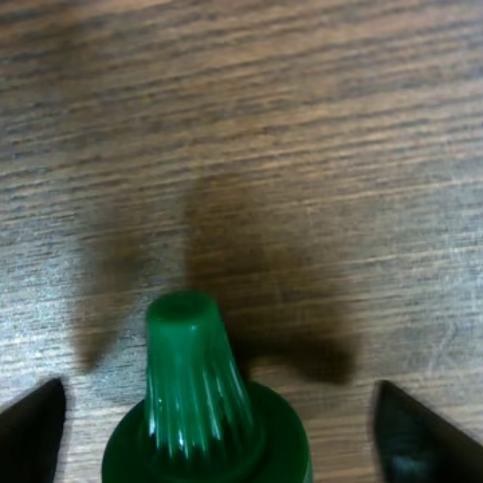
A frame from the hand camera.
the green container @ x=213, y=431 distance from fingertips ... 15 millimeters
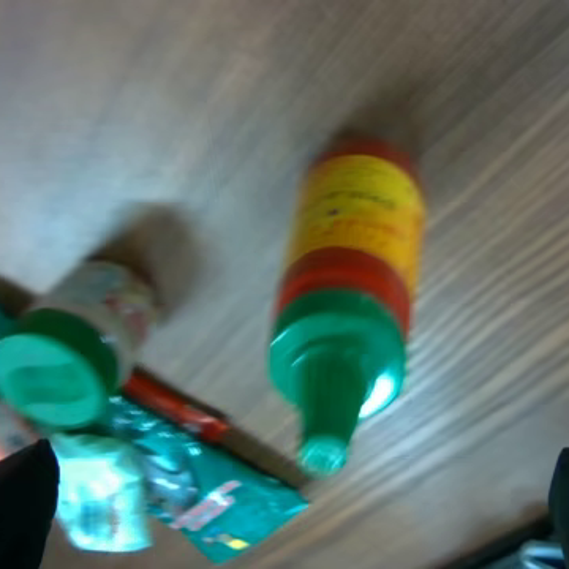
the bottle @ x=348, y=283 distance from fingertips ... 66 millimeters
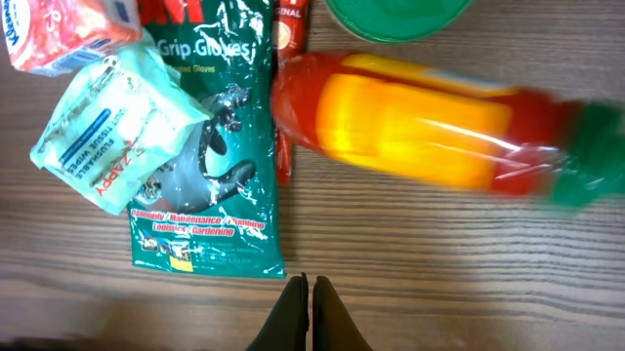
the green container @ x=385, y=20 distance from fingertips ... 107 millimeters
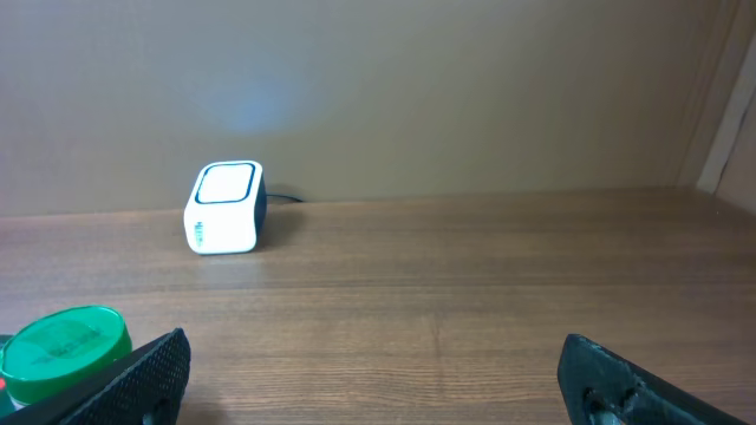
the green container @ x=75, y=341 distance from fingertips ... 250 millimeters
